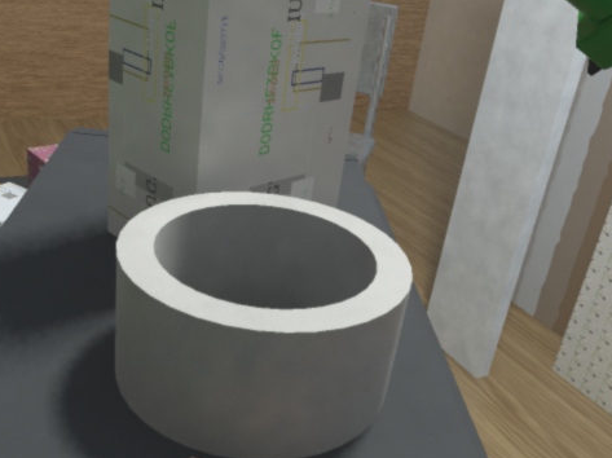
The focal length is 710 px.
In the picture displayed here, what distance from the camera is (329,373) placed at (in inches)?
8.24

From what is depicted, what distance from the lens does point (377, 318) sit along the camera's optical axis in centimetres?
21.2

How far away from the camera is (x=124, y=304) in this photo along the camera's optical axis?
8.67 inches

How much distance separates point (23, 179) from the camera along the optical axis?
120.5cm

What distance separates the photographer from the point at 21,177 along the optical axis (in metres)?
1.21

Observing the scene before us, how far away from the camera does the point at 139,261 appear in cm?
22.2

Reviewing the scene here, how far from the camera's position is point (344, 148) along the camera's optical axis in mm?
348

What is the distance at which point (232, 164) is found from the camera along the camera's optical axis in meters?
0.29

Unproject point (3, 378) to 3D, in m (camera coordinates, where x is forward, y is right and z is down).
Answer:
(0.236, -0.102, 0.050)

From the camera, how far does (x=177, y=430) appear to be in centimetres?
21.8
